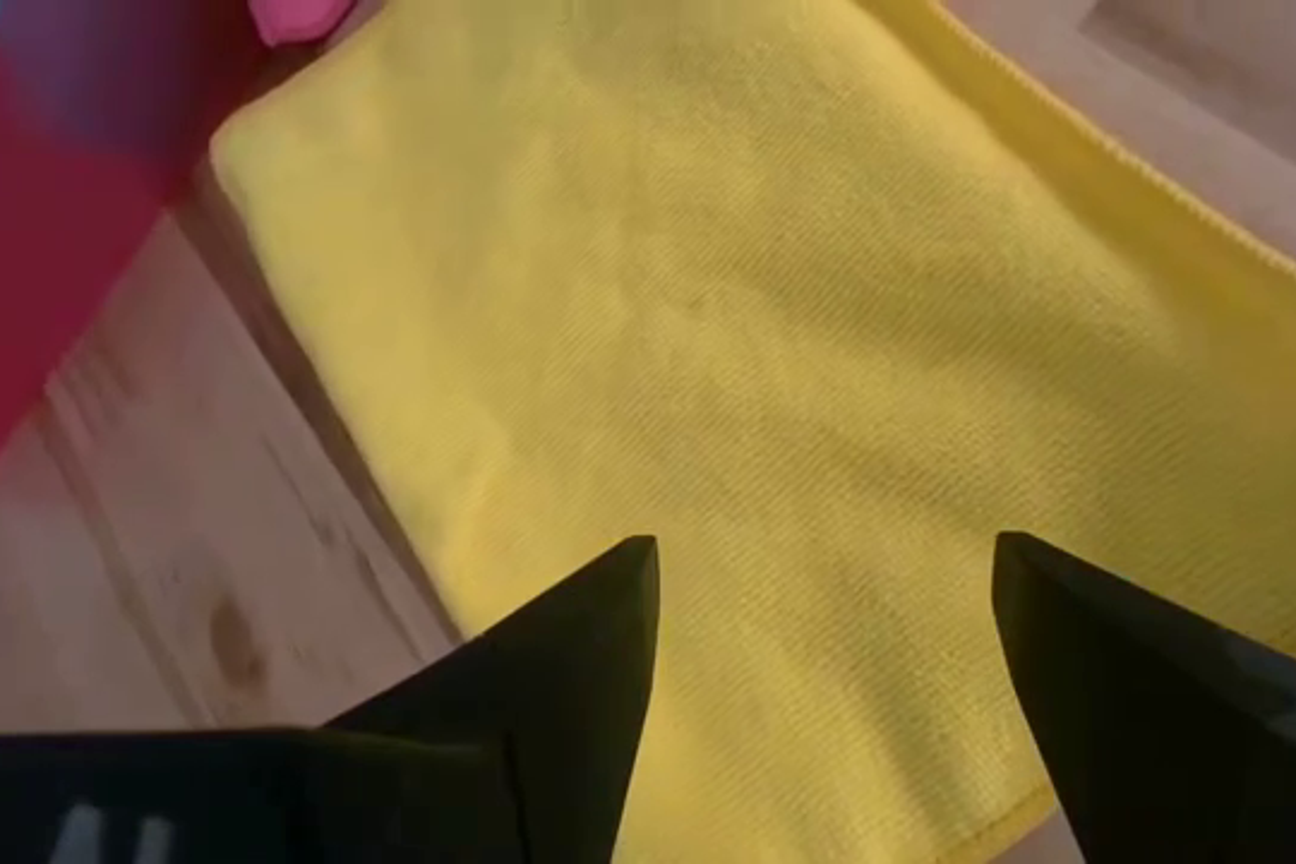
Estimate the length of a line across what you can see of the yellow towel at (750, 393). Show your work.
Real size ≈ 20.7 cm
Endpoints: (437, 580), (1136, 163)
Size in the image = √((1136 − 437)² + (580 − 163)²) = 814 px
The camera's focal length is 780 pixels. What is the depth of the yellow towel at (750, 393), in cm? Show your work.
Depth = focal length × real size ÷ size in the image = 780 × 20.7 ÷ 814 = 19.8 cm
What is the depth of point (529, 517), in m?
0.214
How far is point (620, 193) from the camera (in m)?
0.220
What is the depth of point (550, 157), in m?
0.231
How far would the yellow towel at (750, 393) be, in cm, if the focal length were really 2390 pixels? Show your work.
Depth = focal length × real size ÷ size in the image = 2390 × 20.7 ÷ 814 = 60.8 cm
